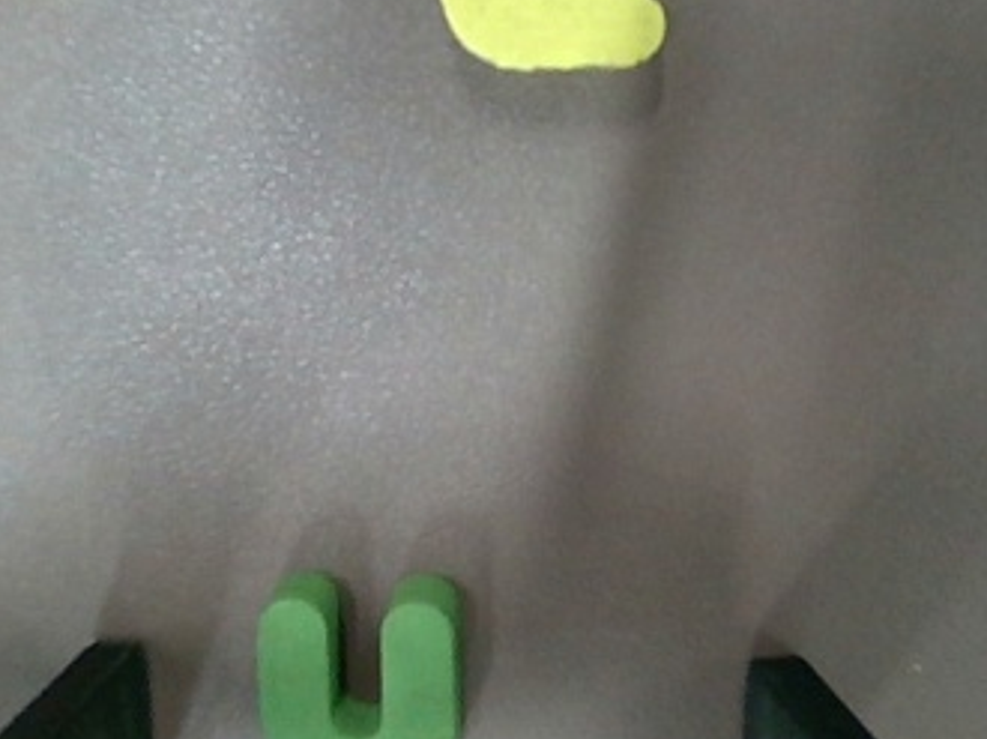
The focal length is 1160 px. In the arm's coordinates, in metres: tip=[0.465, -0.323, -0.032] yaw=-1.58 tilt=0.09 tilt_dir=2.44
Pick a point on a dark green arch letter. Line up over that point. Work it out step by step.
Dark green arch letter: at (423, 695)
Spot straight below the gripper: (451, 672)
Offset right in the image ≈ 0.001 m
Offset up in the image ≈ 0.012 m
Image right, in the arm's axes = (cos(yaw), sin(yaw)) = (cos(-1.58), sin(-1.58)) = (-0.009, -1.000)
Image up, in the arm's axes = (-sin(yaw), cos(yaw)) = (1.000, -0.009)
Move = offset right × image right + offset up × image up = 0.001 × (-0.009, -1.000) + 0.012 × (1.000, -0.009) = (0.012, -0.001) m
Goal = tip + move = (0.465, -0.323) + (0.012, -0.001) = (0.477, -0.324) m
Length of the move = √(0.012² + (-0.001)²) = 0.012 m
Lined up before moving (within 0.02 m)? 0.012 < 0.02, so yes
